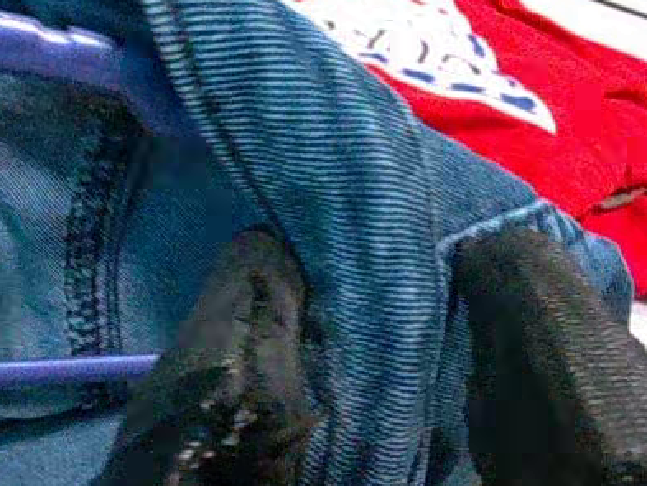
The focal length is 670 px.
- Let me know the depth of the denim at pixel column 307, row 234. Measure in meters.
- The denim at pixel column 307, row 234 sits about 0.09 m away.
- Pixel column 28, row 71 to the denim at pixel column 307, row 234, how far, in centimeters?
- ~4 cm
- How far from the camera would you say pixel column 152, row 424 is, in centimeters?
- It's about 6 cm away.
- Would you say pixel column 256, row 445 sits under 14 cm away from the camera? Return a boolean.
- true
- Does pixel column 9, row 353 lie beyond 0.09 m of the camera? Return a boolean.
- true
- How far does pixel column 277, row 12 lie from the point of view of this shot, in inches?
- Around 3 in.
